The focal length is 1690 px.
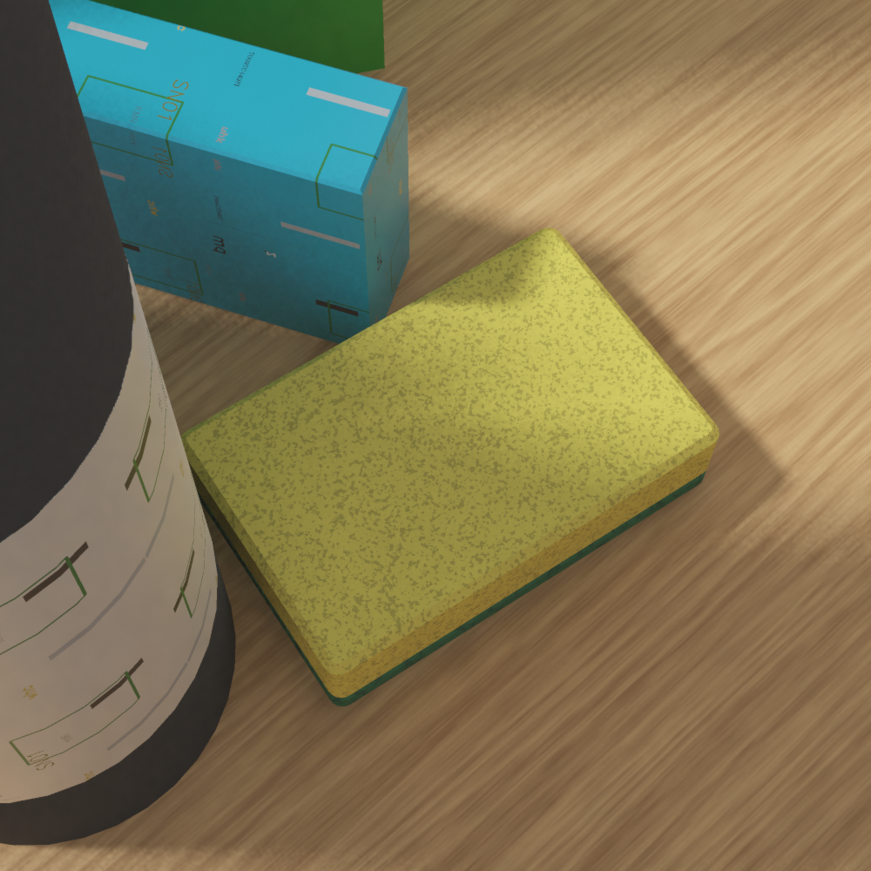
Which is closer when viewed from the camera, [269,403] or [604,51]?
[269,403]

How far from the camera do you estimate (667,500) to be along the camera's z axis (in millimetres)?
407

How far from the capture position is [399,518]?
0.380m

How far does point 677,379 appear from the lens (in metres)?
0.397

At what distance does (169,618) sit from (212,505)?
0.079 m

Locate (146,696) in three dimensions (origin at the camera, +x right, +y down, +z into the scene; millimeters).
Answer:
(-56, 51, 328)

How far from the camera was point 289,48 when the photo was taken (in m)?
0.450

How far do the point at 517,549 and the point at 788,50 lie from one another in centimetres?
18.1

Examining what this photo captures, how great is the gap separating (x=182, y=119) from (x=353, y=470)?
0.087 m

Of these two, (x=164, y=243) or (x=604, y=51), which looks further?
(x=604, y=51)

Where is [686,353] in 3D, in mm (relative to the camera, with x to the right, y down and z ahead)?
(64, -21, 429)

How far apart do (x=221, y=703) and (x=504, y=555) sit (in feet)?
0.239

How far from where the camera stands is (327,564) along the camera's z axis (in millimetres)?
375

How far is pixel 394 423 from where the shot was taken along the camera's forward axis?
0.390 m

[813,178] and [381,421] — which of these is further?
[813,178]

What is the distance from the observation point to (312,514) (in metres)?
0.380

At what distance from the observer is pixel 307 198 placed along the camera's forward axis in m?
0.371
